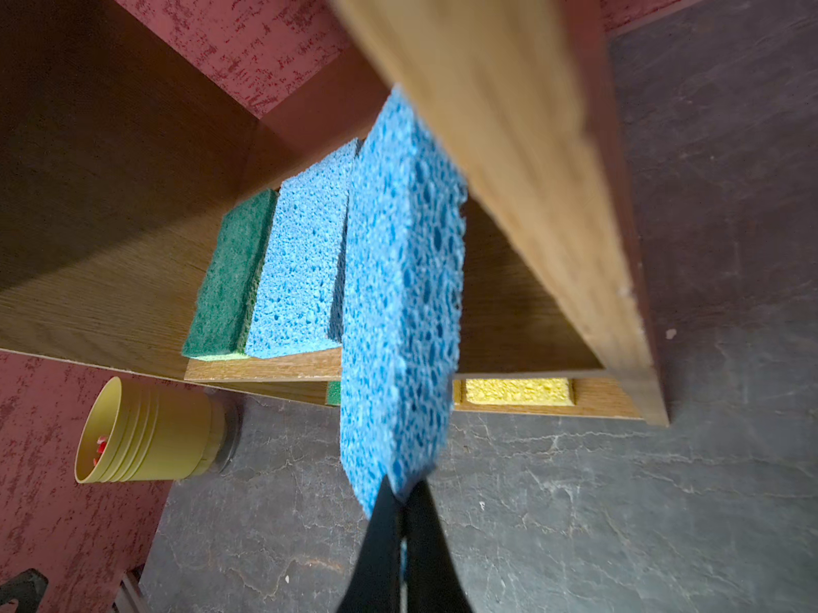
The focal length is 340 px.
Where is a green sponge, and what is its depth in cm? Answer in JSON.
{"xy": [227, 295], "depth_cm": 23.7}
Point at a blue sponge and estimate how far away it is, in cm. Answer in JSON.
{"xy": [296, 324], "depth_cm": 18.7}
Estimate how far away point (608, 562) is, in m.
0.218
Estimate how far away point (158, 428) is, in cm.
42.4
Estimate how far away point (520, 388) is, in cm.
25.2
